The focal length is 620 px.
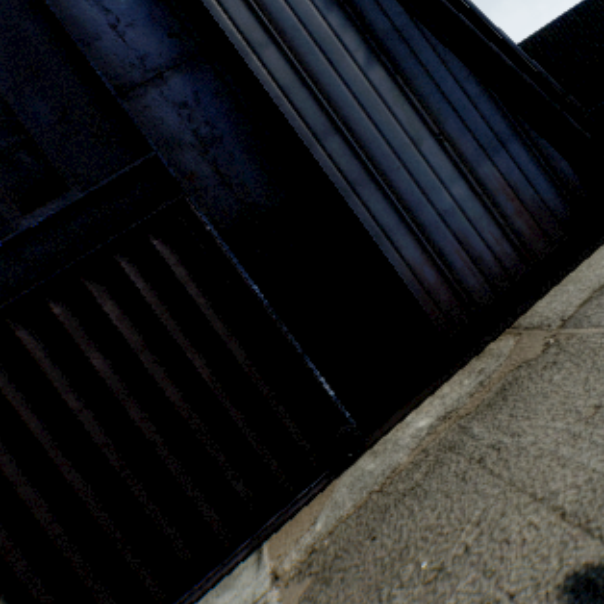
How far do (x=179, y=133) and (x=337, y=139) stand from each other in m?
2.30

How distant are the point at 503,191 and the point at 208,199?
4.64 m

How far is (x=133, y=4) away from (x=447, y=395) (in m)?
7.24

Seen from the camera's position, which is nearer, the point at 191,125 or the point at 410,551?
the point at 410,551

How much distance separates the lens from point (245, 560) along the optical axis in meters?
8.64

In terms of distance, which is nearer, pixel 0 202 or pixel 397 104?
pixel 0 202

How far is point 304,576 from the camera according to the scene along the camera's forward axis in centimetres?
690

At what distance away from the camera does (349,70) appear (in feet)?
30.8

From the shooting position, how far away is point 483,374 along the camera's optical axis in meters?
8.20

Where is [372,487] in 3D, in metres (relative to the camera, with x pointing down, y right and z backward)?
(2.12, 0.88, -7.63)

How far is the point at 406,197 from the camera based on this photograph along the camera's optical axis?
944cm

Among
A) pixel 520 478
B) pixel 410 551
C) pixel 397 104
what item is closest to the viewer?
pixel 520 478

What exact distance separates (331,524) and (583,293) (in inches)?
172

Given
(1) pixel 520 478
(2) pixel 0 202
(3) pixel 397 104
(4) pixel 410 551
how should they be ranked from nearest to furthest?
(1) pixel 520 478
(4) pixel 410 551
(2) pixel 0 202
(3) pixel 397 104

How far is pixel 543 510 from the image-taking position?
15.4ft

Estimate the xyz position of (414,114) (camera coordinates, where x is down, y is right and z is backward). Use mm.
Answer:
(-3037, 1806, -9491)

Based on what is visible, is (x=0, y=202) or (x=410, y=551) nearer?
(x=410, y=551)

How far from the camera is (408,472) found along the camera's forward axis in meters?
7.23

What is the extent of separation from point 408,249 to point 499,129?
2.61 metres

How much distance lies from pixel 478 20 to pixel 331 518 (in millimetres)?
7698

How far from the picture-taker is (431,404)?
28.4 ft

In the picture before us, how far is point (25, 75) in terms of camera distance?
8.76 m

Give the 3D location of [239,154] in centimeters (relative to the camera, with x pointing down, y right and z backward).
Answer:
(-220, -90, -917)
